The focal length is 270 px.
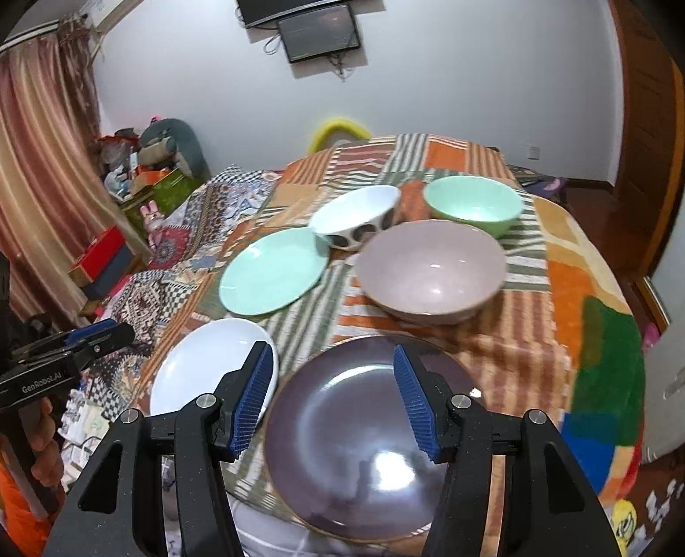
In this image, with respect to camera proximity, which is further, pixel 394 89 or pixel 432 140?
pixel 394 89

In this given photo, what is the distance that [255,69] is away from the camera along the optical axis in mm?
1161

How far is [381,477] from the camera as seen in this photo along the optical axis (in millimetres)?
173

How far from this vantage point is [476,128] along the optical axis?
1.302 m

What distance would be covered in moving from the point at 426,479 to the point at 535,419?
0.150 metres

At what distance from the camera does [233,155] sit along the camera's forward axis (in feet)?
5.098

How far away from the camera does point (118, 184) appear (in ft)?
4.203

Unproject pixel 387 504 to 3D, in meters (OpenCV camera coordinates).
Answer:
(0.037, 0.173, 0.154)

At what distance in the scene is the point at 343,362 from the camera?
255mm

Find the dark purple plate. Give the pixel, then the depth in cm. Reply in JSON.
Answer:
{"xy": [361, 449], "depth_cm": 19.5}

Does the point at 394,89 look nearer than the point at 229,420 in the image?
No

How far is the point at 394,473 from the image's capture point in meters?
0.173

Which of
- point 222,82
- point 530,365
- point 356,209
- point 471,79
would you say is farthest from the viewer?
point 222,82

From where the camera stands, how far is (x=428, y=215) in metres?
0.387

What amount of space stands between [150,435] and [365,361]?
8.32 inches

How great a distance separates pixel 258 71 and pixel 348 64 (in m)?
0.509

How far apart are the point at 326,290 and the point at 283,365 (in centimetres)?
10.2

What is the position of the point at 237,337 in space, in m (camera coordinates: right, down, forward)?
(-0.135, 0.076, 0.329)

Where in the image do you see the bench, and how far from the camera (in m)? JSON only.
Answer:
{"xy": [532, 343], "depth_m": 0.193}
